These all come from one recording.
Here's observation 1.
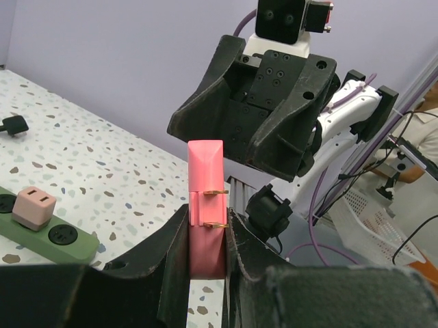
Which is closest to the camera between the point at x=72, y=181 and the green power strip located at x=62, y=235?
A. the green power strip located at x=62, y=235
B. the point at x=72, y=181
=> A.
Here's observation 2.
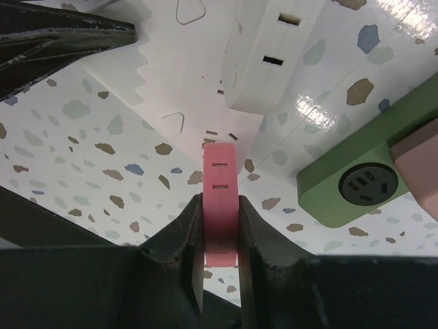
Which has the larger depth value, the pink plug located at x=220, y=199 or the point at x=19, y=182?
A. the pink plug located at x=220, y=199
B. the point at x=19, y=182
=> B.
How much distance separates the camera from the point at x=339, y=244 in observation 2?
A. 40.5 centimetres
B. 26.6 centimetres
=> B.
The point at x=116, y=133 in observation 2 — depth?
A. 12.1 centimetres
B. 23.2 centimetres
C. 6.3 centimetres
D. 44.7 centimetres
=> B.
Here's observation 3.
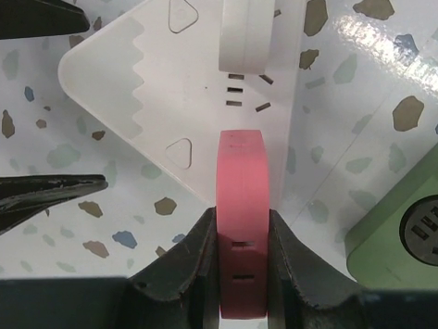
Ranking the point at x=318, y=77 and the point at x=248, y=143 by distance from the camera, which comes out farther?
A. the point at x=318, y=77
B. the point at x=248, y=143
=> A.
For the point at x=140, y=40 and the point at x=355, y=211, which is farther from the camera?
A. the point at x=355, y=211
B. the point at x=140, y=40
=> A.
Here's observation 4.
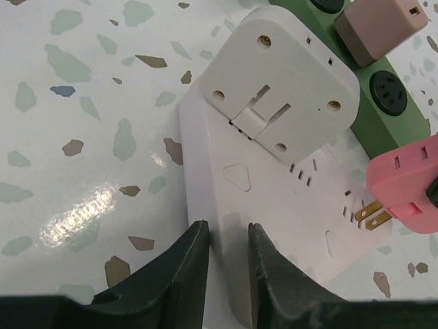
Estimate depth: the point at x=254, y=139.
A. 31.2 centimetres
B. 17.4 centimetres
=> B.
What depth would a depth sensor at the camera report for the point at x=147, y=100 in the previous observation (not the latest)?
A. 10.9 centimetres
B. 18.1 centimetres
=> B.
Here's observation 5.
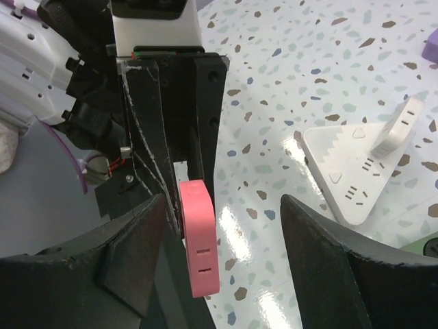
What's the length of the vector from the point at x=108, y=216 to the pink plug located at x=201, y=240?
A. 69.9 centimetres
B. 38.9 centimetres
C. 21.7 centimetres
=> B.
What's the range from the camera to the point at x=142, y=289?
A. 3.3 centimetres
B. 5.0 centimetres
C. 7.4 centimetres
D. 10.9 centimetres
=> D.
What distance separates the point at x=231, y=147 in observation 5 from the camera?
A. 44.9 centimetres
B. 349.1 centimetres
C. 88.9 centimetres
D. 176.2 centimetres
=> A.
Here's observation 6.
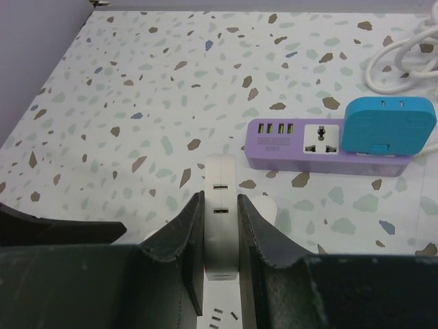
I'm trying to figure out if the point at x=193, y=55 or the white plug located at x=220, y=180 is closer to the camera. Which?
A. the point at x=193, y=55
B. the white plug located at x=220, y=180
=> B.
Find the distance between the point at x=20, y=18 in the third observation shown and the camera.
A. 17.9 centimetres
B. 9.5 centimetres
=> A.
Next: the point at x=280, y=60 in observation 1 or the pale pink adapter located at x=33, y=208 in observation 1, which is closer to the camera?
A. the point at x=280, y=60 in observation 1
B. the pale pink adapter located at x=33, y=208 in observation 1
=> A.
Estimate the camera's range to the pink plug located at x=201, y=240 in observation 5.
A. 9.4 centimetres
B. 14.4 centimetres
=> B.
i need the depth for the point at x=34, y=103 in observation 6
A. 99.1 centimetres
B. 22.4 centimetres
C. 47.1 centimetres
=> C.
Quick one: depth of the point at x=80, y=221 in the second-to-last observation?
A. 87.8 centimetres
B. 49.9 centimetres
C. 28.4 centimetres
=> B.
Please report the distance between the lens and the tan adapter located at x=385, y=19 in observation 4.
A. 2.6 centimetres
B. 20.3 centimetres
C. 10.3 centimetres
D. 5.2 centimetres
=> B.
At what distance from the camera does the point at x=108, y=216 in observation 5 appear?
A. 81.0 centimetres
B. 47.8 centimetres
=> B.
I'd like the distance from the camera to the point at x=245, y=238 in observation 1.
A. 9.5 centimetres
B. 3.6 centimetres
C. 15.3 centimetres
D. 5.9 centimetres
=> A.
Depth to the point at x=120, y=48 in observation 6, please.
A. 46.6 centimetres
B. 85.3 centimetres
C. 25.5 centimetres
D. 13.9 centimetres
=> A.
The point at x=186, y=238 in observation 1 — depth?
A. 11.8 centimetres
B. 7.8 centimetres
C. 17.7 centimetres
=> A.
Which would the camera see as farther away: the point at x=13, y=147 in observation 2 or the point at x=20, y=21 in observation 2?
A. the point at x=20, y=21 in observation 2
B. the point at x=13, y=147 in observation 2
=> B.
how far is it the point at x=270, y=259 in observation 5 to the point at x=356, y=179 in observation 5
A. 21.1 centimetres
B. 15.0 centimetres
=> B.
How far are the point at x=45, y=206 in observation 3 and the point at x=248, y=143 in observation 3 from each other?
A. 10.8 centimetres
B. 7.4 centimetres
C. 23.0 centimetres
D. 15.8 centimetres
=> A.
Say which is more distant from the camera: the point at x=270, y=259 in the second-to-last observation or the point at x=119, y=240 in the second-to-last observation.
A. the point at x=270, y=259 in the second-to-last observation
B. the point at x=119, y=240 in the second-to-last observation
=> A.
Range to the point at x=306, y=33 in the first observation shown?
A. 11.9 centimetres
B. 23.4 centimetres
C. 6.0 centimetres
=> B.
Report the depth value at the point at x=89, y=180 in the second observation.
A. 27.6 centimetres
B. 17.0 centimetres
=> A.
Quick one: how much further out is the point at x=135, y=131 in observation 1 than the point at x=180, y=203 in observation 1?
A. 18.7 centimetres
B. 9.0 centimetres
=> A.
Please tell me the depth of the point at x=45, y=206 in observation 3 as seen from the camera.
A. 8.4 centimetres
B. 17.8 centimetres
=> B.
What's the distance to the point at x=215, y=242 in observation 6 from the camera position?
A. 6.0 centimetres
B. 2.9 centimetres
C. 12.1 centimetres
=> C.
